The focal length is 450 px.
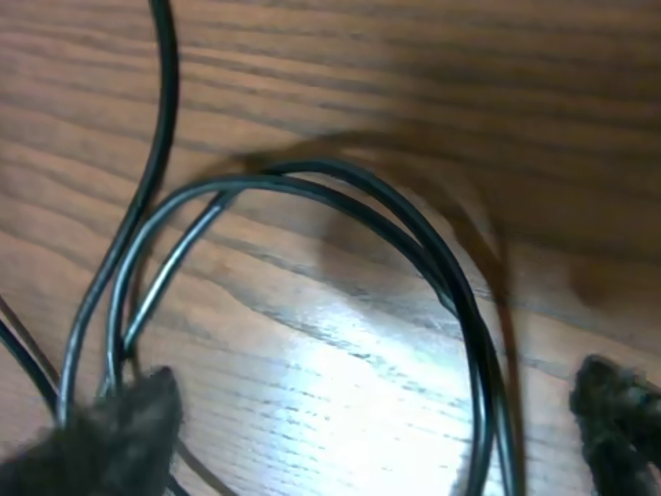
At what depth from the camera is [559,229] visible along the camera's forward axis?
111mm

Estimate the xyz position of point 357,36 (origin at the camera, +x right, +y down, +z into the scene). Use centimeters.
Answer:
(0.8, -5.9, 12.3)

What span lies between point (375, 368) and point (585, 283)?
6.4cm

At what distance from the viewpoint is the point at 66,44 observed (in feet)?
0.522

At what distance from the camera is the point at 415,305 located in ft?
0.420

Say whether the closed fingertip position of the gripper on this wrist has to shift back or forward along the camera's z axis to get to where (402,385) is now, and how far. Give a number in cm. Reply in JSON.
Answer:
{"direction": "forward", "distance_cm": 3.8}

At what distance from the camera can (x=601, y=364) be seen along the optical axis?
0.281ft

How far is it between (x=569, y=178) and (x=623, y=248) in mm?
22

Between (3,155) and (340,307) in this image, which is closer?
(340,307)

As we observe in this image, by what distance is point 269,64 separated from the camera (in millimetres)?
134

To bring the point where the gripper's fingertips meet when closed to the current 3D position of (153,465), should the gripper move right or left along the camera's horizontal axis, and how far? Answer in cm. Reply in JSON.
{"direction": "left", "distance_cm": 4.1}

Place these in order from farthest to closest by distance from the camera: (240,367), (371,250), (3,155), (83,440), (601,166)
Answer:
1. (3,155)
2. (240,367)
3. (371,250)
4. (601,166)
5. (83,440)

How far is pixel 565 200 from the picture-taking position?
11.0 cm

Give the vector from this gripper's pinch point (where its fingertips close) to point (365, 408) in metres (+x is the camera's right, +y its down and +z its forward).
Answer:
(0.004, 0.015, 0.044)

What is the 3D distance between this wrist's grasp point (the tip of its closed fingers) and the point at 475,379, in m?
0.042

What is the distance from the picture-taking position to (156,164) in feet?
0.497

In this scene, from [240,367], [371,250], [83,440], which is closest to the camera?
[83,440]

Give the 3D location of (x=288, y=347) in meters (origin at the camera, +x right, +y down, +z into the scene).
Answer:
(-0.013, 0.032, 0.145)

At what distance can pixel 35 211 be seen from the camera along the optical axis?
0.176m

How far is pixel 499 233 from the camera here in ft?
0.384

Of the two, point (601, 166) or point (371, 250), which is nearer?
point (601, 166)

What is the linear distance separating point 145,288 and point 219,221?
1.57 inches

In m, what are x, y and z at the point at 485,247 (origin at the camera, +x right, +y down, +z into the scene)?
(0.042, 0.000, 0.119)

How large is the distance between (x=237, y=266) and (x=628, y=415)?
113 millimetres

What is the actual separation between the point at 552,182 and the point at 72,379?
184mm

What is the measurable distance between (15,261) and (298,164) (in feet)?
0.414
